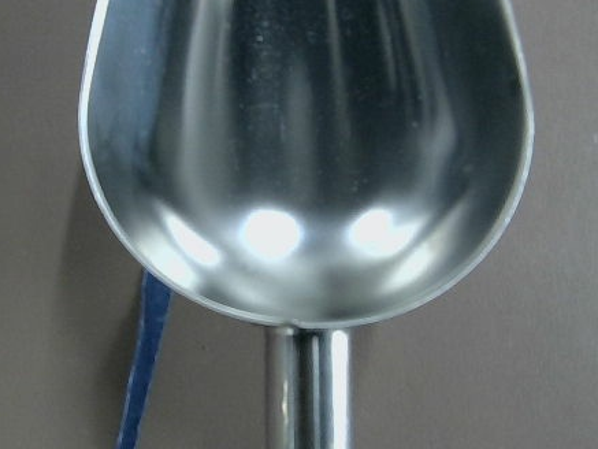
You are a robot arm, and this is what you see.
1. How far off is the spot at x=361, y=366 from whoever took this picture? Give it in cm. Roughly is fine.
Approx. 20cm
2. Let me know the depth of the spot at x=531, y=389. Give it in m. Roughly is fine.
Approx. 0.20m
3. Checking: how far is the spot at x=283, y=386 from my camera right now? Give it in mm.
Approx. 113mm
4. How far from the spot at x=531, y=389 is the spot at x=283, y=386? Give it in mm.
Approx. 120mm
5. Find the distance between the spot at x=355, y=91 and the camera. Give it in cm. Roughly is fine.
Approx. 14cm
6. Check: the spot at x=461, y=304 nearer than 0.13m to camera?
No
